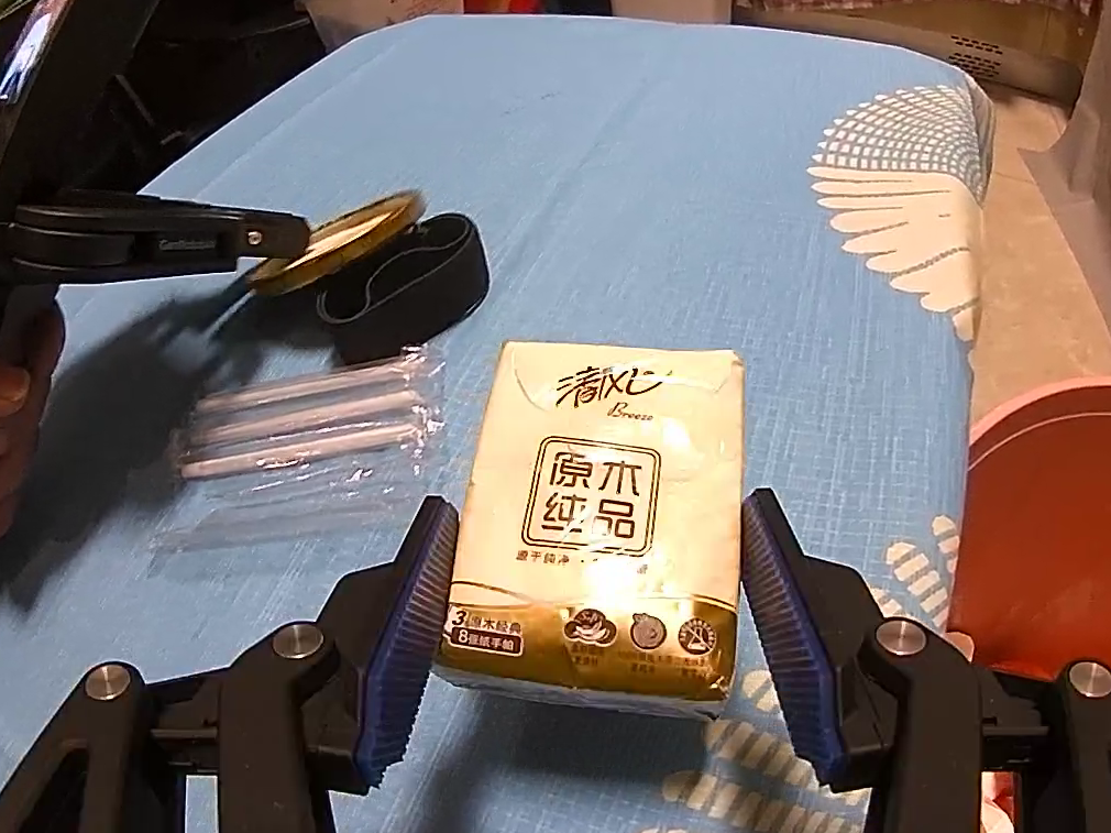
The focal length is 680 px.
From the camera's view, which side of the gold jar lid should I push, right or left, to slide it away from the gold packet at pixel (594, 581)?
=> right
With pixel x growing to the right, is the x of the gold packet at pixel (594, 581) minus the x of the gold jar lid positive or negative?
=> positive
